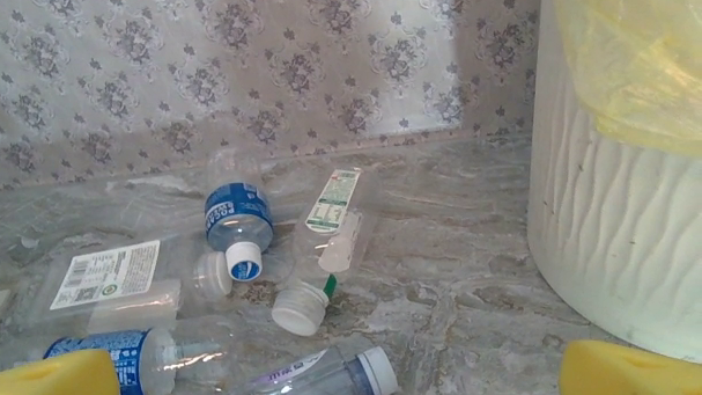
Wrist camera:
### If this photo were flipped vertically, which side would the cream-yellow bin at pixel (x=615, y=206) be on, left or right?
right

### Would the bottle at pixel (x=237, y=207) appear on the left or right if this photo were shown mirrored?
right

